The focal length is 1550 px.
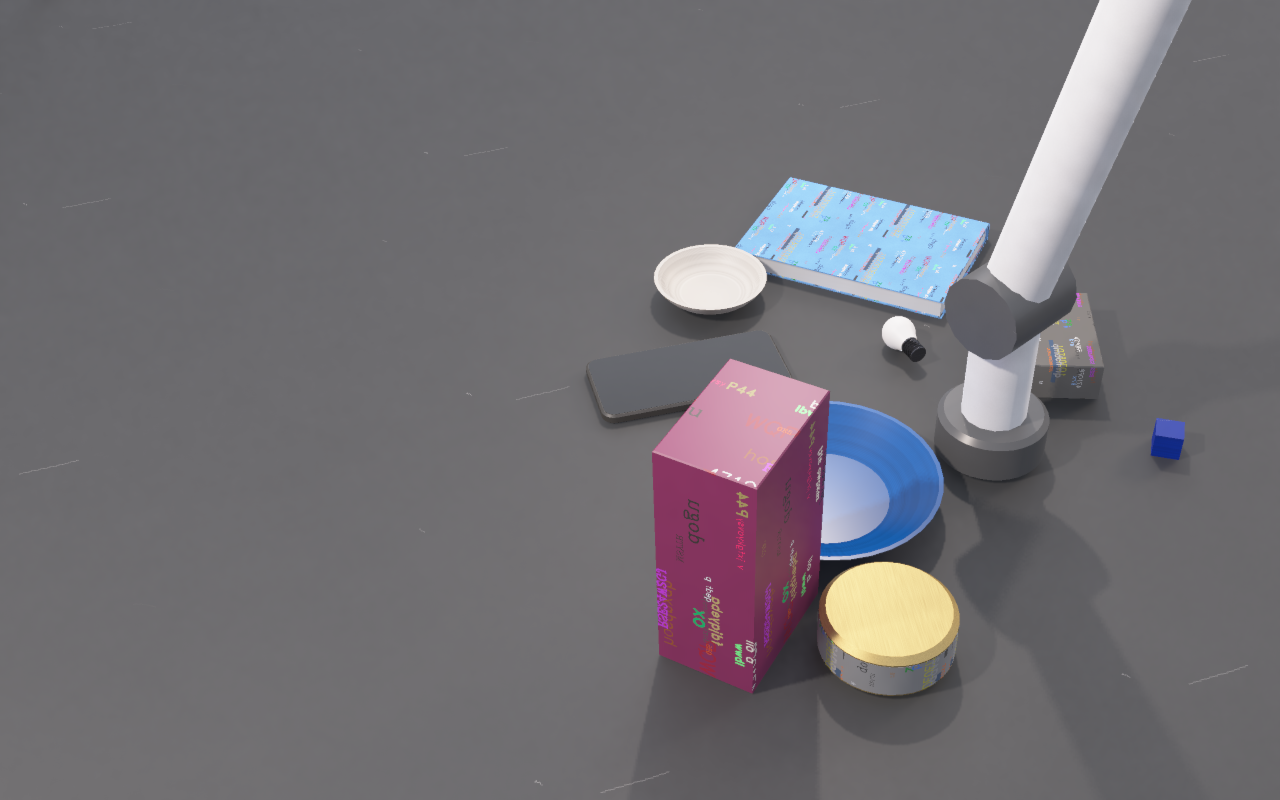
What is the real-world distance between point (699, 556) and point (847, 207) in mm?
518

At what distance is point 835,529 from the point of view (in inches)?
40.83

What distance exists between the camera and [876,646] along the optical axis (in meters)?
0.92

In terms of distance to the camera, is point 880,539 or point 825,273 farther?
point 825,273

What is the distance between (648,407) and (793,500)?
10.30 inches

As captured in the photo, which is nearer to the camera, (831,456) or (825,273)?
(831,456)

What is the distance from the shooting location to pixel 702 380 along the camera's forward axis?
3.791 ft

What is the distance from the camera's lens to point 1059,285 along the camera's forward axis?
100.1 centimetres

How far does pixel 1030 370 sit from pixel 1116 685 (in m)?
0.22

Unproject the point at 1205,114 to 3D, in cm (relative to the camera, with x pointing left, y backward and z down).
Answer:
(-52.8, -144.6, -26.6)

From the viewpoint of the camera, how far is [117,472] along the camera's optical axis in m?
1.11

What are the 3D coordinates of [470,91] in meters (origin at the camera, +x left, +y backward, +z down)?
(0.167, -1.524, -0.303)

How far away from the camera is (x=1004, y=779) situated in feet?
2.90

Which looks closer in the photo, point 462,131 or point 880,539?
point 880,539

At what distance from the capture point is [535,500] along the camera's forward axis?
3.523ft

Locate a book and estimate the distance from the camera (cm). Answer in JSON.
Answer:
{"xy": [865, 246], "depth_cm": 127.0}

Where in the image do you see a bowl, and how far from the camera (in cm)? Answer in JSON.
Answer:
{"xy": [710, 278], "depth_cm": 126.3}

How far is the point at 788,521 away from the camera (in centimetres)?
89.5

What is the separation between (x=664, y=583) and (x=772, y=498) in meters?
0.10
